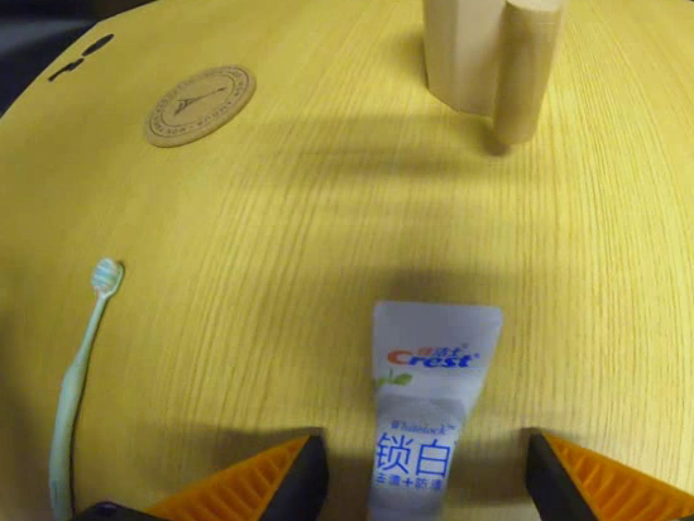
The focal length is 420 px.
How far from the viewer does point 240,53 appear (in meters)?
0.302

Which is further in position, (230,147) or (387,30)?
(387,30)

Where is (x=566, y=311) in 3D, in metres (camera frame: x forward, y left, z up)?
(0.153, -0.092, -0.025)

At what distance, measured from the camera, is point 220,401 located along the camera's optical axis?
0.548 feet

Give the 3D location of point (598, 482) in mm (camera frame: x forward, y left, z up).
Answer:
(88, -72, -77)

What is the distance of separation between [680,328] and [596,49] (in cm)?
24.6

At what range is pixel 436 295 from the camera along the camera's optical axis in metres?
0.169

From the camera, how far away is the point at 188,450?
15.9 centimetres

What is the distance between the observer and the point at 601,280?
0.155 meters

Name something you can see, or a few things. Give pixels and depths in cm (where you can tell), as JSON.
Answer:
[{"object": "white toothpaste tube", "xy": [413, 465], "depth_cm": 12.2}, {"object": "beige cup", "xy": [491, 33]}, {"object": "round brown coaster", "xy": [201, 106], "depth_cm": 27.0}, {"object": "pale green toothbrush", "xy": [75, 388]}]

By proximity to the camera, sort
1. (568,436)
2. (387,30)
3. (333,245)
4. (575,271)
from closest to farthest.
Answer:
(568,436) → (575,271) → (333,245) → (387,30)

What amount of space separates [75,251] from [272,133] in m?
0.161

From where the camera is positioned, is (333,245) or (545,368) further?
(333,245)

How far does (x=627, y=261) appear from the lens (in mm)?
155

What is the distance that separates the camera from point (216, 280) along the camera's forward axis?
0.644ft

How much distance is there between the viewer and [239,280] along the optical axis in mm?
193

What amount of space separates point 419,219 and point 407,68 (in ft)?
0.454

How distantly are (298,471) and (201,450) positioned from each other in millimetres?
65
